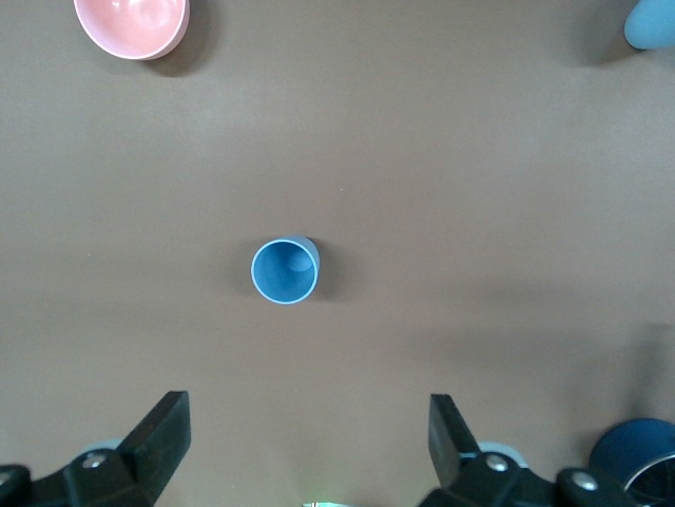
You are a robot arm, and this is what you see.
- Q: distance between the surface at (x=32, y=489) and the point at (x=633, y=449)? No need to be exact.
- 0.70 m
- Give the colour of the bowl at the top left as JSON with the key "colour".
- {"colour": "pink"}
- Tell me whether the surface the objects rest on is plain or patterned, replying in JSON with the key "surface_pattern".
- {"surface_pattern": "plain"}
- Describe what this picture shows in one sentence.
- A view looking down past two black gripper fingers at a plain greyish-beige surface, with a small blue cup near the middle, a pink bowl at the top left, a light blue object at the top right and a dark navy container at the bottom right.
